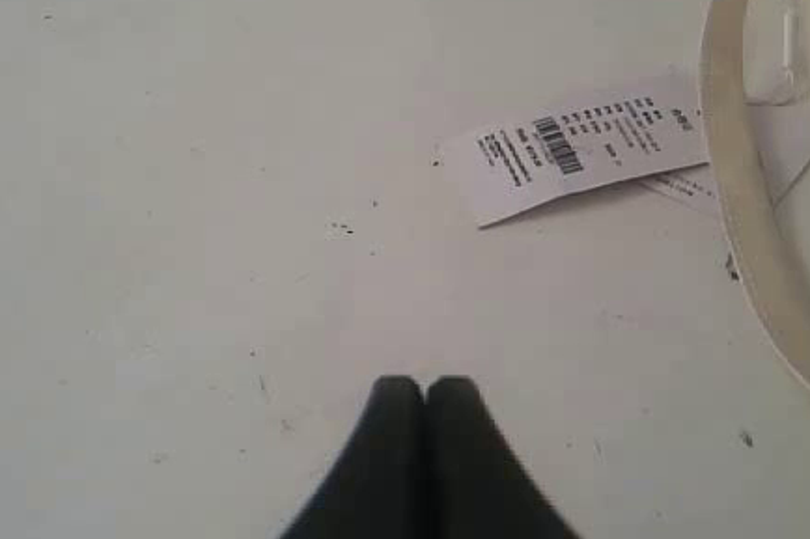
Q: Could you work out how far sideways the hand must move to line up with the white barcode label (inches)? Use a full sentence.
A: Relative to the jaws, the side-to-side position of the white barcode label is 2.4 inches to the right.
Q: The white barcode label — depth (inches)? Use a full sentence.
A: Looking through the camera, the white barcode label is about 13.9 inches away.
